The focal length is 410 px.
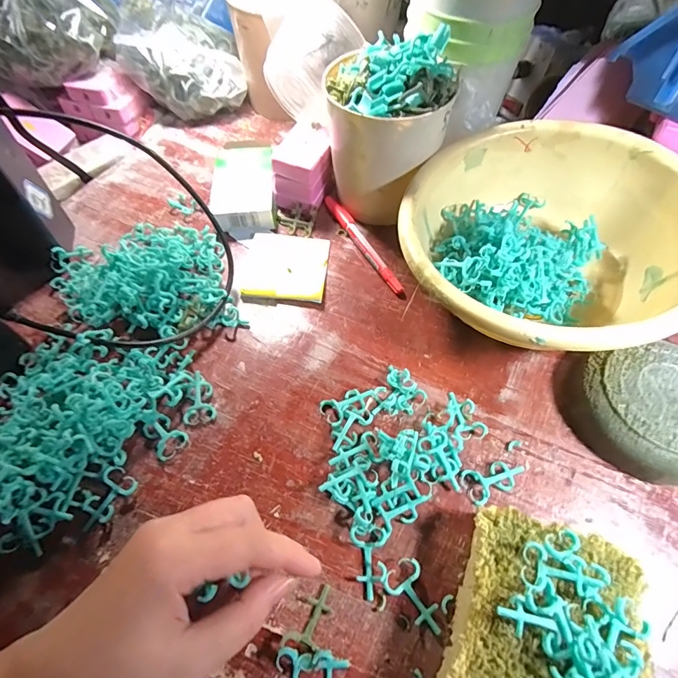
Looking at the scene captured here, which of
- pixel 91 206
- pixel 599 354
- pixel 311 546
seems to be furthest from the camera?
pixel 91 206

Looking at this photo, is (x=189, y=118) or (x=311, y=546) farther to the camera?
(x=189, y=118)

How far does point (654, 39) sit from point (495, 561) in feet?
1.304

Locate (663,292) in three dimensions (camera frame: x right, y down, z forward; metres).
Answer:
(0.255, -0.037, 0.324)

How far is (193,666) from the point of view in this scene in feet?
0.607

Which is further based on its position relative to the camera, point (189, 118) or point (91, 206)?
point (189, 118)

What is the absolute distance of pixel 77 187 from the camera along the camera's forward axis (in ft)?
1.490

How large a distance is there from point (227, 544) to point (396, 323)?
0.224 meters

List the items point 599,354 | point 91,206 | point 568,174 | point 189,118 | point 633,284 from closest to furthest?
point 599,354 → point 633,284 → point 568,174 → point 91,206 → point 189,118

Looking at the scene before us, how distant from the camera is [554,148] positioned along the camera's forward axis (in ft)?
1.241

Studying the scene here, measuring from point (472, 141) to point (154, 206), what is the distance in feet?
1.068

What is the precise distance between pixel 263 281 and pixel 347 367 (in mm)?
116

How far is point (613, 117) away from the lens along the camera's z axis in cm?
39.9

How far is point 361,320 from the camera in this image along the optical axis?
1.196ft

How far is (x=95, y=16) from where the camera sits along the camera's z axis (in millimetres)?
455

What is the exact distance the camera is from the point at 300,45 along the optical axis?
0.398m

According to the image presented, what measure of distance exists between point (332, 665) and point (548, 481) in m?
0.183

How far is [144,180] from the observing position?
460mm

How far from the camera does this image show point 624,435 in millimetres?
281

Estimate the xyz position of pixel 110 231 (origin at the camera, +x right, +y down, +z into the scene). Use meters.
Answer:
(-0.231, -0.108, 0.418)

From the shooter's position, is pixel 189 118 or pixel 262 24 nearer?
pixel 262 24

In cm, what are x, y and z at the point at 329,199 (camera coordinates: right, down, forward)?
(-1.0, -14.7, 43.5)

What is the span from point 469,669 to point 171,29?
0.623 metres
